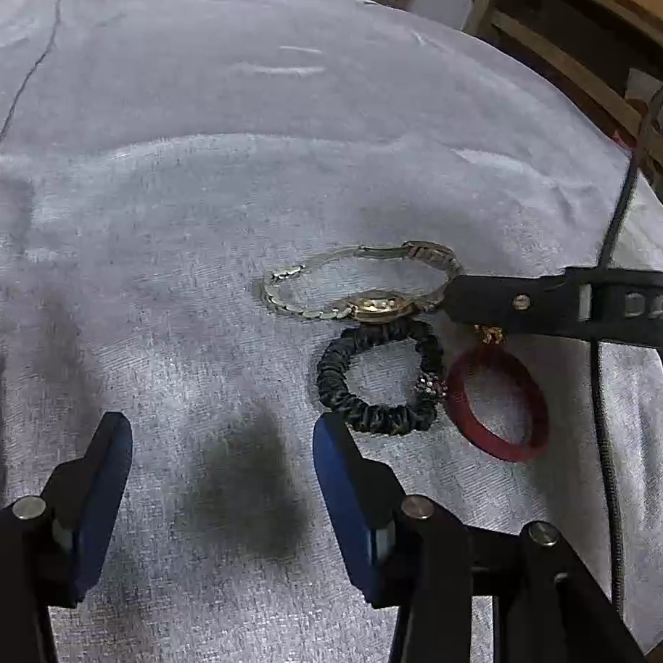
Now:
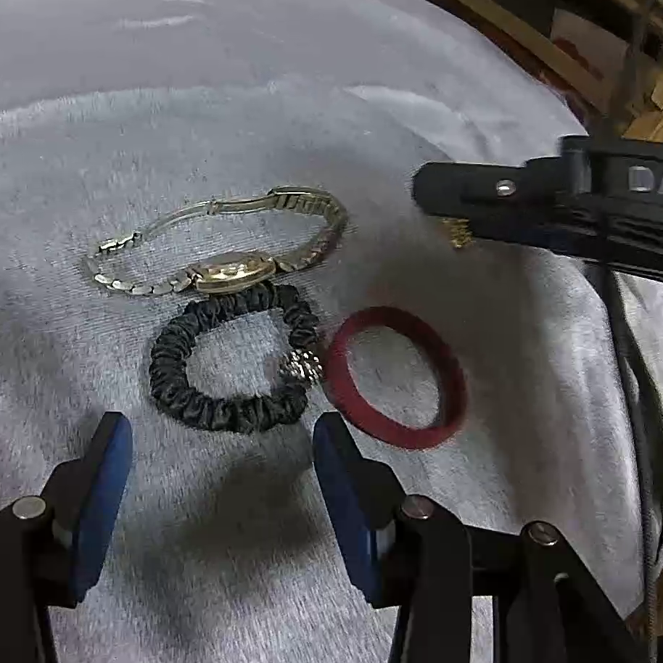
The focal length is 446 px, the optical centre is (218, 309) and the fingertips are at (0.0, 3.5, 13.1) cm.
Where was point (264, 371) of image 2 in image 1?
[401, 388]
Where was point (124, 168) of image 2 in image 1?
[279, 209]
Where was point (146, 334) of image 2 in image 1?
[309, 350]
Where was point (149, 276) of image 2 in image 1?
[309, 303]
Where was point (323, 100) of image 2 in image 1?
[435, 161]
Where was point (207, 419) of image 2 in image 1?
[367, 421]
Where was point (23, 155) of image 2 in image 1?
[185, 185]
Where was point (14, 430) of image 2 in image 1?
[200, 421]
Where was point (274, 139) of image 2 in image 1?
[400, 196]
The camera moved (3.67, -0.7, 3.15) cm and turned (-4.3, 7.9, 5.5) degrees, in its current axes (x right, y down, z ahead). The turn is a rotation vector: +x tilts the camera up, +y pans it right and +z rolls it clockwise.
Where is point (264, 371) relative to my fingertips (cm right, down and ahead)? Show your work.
Same point in image 1: (401, 388)
Lens distortion: too large to triangulate
Depth by eye ≈ 14.2 cm
Right of the camera = (x - centre x) · depth / focal length = (264 - 218) · 14.2 / 446 = 1.5 cm
Down from the camera = (y - centre y) · depth / focal length = (371 - 309) · 14.2 / 446 = 2.0 cm
From the fingertips = (right, down, depth) - fingertips = (1.5, 2.0, 14.2) - (0.0, 3.5, 13.1) = (1.5, -1.5, 1.1) cm
Between the fingers? maybe
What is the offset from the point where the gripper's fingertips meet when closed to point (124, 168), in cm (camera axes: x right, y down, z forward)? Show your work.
Same point in image 1: (279, 209)
Lens distortion: too large to triangulate
Depth by eye ≈ 18.7 cm
Right of the camera ≈ -4.1 cm
Down from the camera ≈ -6.2 cm
From the fingertips = (right, down, depth) - fingertips = (-4.1, -6.2, 18.7) - (0.0, 3.5, 13.1) = (-4.1, -9.7, 5.6) cm
Between the fingers? no
